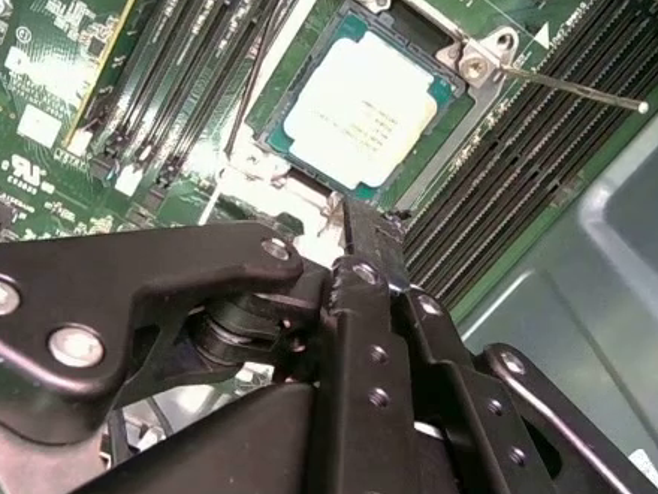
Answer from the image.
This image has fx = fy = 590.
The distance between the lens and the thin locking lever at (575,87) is 164 millimetres.
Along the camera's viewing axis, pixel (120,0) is 196 millimetres out.
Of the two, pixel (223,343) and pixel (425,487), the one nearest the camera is pixel (425,487).
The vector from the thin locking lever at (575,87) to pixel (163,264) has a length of 127 millimetres.
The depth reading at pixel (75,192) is 227 millimetres.
